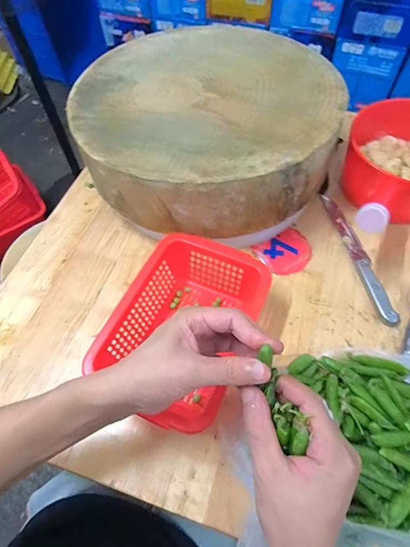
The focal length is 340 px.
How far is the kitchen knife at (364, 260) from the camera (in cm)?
53.6
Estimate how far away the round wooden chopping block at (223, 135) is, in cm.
56.1
